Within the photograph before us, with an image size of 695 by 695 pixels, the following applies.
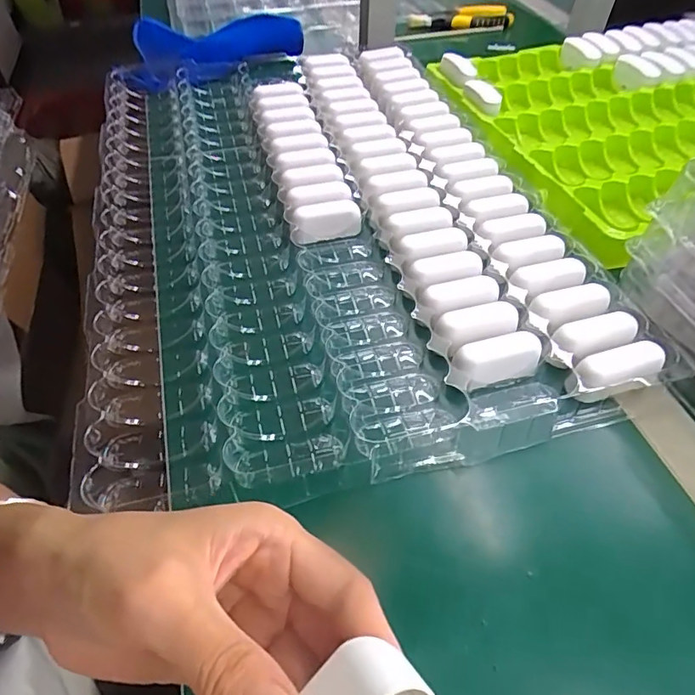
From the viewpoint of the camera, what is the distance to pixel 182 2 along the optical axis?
0.818 metres

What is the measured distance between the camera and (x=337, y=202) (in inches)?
16.98

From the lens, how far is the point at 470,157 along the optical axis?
0.478m

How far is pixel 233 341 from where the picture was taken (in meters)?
0.360

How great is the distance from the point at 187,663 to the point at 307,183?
394 millimetres

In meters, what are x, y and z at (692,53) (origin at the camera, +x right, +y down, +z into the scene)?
(0.455, -0.386, 0.643)

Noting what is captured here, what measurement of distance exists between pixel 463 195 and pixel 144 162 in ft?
1.068

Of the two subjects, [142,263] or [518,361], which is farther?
[142,263]

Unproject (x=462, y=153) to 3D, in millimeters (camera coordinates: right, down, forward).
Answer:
(114, -192, 482)

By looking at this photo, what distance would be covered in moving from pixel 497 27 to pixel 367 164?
1.565 feet

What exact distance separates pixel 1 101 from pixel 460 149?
1058 millimetres

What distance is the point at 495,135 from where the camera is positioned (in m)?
0.527

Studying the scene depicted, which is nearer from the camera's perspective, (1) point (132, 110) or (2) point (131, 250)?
(2) point (131, 250)

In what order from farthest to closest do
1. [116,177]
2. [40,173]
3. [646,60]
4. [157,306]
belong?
[40,173] → [646,60] → [116,177] → [157,306]

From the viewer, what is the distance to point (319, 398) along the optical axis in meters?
0.330

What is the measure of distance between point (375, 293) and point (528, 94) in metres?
0.404

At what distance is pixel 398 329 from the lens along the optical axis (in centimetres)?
37.4

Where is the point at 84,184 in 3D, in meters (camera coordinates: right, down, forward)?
(-0.573, -0.354, 1.065)

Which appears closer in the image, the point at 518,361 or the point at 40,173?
the point at 518,361

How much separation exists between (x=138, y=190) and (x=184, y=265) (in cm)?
12.2

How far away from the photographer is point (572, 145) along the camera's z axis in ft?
1.671

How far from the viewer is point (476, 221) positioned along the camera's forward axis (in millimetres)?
422

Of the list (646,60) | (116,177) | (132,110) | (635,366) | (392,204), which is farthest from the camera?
(646,60)
